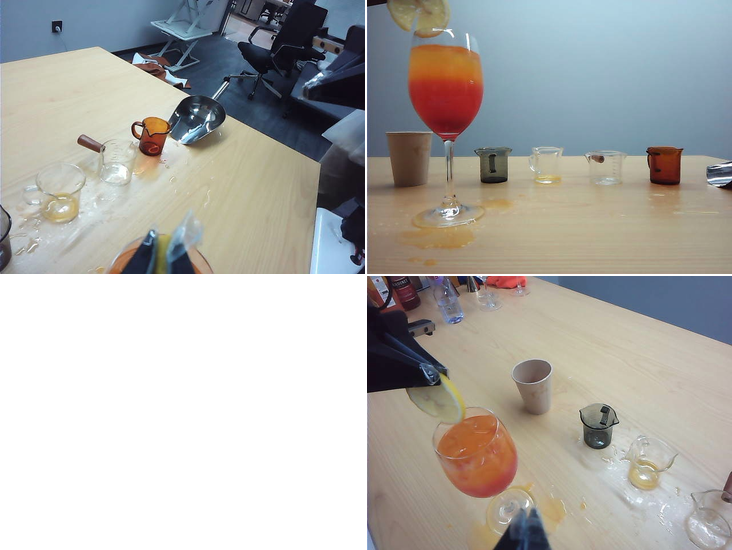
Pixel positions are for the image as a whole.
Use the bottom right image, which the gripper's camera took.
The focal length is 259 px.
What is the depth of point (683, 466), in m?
0.420
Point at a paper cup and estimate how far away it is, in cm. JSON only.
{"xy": [533, 386], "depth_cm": 46.2}
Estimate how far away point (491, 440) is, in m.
0.251
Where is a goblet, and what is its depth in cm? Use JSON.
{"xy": [478, 454], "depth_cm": 24.4}
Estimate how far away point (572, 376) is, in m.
0.599
